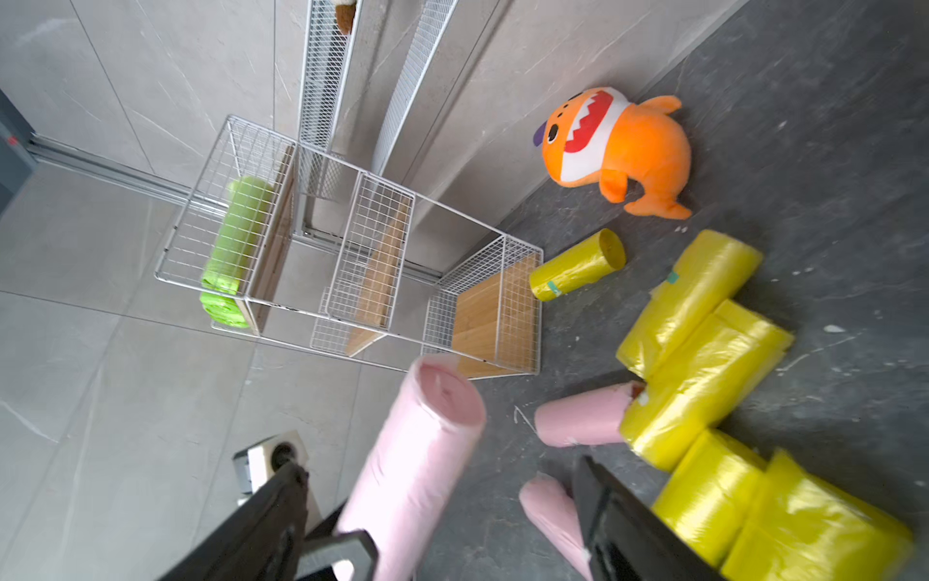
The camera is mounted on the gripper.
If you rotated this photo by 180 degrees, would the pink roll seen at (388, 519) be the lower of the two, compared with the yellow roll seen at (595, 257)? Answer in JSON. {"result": "no"}
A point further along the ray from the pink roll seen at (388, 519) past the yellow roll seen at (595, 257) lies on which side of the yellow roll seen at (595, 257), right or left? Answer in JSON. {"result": "right"}
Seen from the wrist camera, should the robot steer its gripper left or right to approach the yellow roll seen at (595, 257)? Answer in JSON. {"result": "right"}
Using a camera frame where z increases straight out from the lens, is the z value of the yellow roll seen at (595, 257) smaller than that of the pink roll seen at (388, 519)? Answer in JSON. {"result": "no"}
